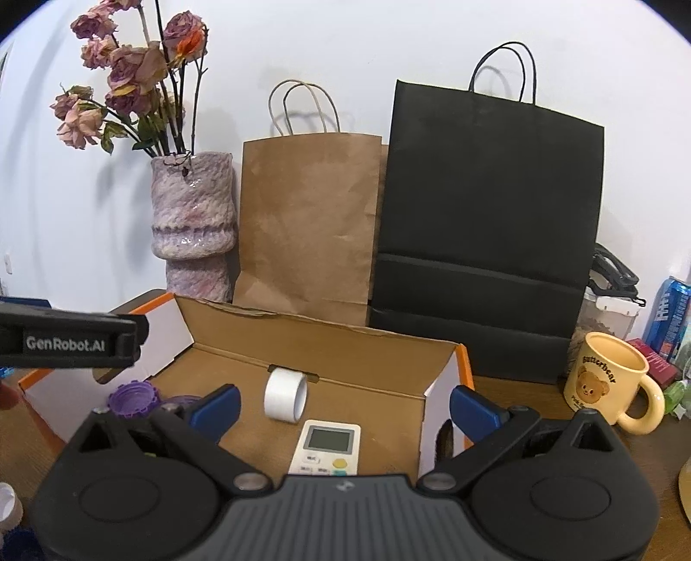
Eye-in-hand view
Question: Pixel (388, 304) — depth in centimeters? Just the number.
Answer: 36.6

Question: If I'm looking through this camera, how far away is pixel (333, 316) in centimeters? Just the number.
Answer: 41.9

Question: please estimate depth for pixel (101, 422)
[centimeters] Just the number.
Answer: 6.7

Question: What's the depth of pixel (581, 201) in this frame in centimeters? Just the number.
Answer: 26.8

Question: Is pixel (506, 324) nearer to the point the photo was taken from than pixel (274, 401)?
Answer: No.

